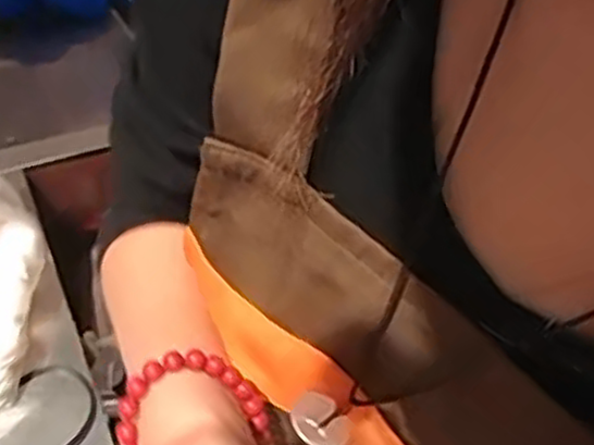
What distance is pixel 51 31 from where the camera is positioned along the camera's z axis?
1148 millimetres

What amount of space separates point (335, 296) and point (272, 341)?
0.04 meters

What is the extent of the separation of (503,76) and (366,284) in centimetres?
8.2

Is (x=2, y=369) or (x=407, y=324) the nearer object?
(x=407, y=324)

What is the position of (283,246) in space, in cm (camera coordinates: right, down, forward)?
(-0.5, 0.9, 28.8)

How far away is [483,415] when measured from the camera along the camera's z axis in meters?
0.25

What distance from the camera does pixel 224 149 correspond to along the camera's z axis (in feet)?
0.92

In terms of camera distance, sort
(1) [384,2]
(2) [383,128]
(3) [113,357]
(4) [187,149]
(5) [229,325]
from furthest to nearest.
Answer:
(3) [113,357] → (4) [187,149] → (5) [229,325] → (2) [383,128] → (1) [384,2]

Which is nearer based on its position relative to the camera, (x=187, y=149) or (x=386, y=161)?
(x=386, y=161)

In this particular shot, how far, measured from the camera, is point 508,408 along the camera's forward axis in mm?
248

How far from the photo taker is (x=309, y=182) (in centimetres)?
27.4

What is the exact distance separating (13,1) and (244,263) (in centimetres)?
94.6

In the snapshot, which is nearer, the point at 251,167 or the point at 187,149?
the point at 251,167

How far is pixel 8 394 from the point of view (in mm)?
694

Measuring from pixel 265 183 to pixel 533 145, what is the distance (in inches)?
3.72

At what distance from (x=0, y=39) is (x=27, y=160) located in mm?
347

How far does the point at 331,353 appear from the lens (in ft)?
0.94

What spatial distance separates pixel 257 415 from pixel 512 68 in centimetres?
15.3

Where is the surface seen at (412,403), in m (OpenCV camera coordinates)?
(0.037, 0.059, 0.270)

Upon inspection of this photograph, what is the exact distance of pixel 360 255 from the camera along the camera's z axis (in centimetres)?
26.9

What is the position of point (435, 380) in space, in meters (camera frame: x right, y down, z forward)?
(0.043, 0.050, 0.262)

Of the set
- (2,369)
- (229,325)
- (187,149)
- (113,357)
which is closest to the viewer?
(229,325)

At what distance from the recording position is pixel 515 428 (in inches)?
9.75
